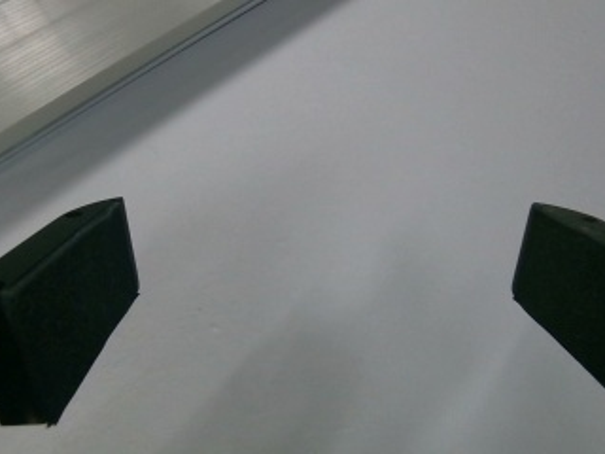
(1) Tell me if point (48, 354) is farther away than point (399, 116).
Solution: no
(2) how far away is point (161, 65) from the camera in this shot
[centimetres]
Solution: 23.7
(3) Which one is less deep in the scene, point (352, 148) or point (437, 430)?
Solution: point (437, 430)
